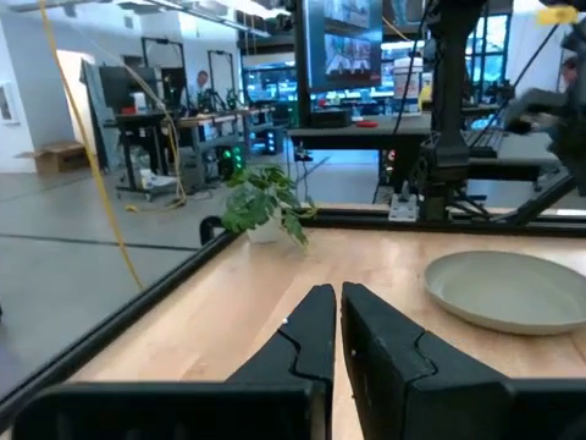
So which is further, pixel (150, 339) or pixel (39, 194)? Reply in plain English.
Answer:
Depth comparison of pixel (150, 339) and pixel (39, 194): the farther is pixel (39, 194).
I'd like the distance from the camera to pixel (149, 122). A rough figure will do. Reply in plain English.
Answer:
Pixel (149, 122) lies at roughly 409 cm from the camera.
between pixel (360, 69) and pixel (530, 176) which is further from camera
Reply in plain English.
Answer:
Looking at pixel (360, 69) and pixel (530, 176), the one further back is pixel (360, 69).
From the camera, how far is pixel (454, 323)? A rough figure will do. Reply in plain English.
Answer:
The range from the camera to pixel (454, 323) is 45 cm.
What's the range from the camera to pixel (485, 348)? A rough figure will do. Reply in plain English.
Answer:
Pixel (485, 348) sits 40 cm from the camera.
